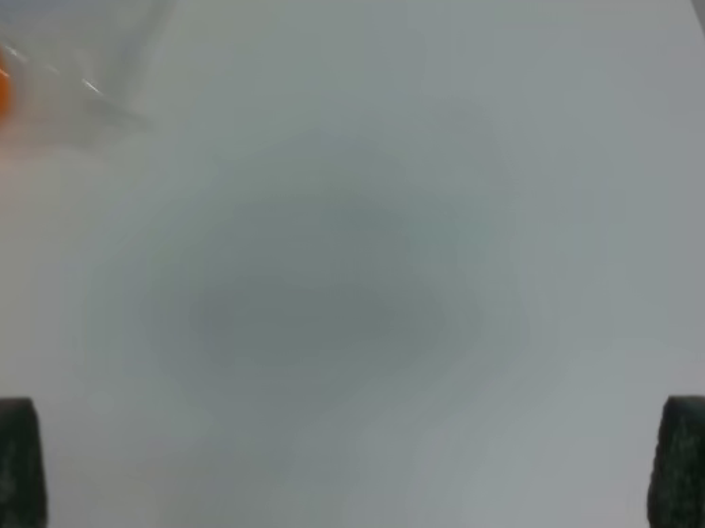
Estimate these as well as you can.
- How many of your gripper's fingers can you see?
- I can see two of my gripper's fingers.
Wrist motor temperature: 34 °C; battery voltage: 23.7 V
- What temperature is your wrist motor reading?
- 34 °C
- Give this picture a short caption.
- Mostly bare pale surface
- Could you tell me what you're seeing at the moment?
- I see a plain, pale grey-white surface with my two dark gripper fingertips at the lower corners and part of some clear plastic with a bit of orange at the upper left.
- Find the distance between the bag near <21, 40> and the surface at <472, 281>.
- 322 millimeters
